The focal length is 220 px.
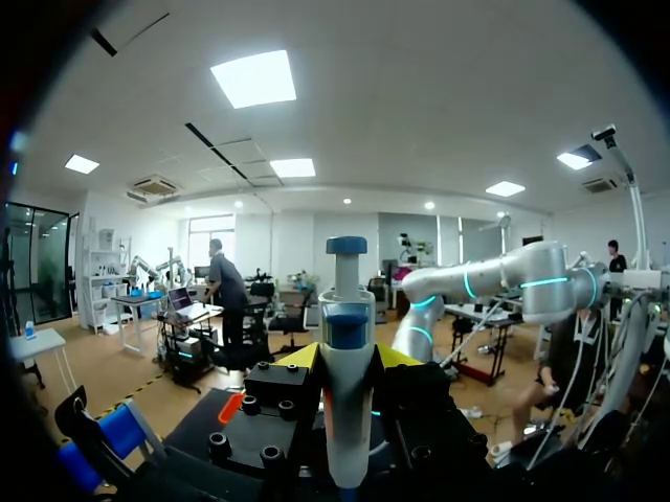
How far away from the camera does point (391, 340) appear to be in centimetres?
344.0

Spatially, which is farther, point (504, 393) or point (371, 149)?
point (371, 149)

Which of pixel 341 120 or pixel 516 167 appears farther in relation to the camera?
pixel 516 167

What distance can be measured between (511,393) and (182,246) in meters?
7.308

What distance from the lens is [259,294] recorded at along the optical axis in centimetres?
244.4

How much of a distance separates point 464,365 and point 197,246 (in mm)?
6349

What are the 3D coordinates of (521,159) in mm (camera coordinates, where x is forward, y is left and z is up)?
(2077, -2395, 1401)

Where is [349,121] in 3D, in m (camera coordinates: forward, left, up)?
(1.928, -0.030, 1.419)

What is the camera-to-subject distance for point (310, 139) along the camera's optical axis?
2259 millimetres

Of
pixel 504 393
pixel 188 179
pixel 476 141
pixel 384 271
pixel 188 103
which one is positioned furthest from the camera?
pixel 384 271

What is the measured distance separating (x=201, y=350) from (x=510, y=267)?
2.973 m

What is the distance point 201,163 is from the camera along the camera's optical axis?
241.3cm

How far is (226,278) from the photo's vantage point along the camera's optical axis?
85.66 inches

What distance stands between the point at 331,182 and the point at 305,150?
4.001ft

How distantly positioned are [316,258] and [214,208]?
2.745 m

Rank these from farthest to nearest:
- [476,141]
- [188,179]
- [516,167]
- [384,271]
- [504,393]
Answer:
[384,271], [188,179], [516,167], [476,141], [504,393]

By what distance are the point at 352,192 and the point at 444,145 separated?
2.024 metres

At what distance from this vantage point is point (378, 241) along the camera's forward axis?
5.407m

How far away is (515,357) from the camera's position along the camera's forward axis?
216.6 cm

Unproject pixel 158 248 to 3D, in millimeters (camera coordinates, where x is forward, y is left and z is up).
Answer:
(3977, 4558, 334)

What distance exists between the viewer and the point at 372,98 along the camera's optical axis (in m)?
1.540

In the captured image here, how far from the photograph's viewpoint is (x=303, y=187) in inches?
145.66
